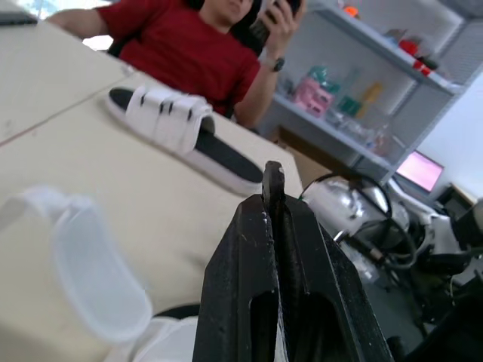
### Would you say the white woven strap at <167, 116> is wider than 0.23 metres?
No.

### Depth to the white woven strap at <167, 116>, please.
It's about 0.401 metres away.

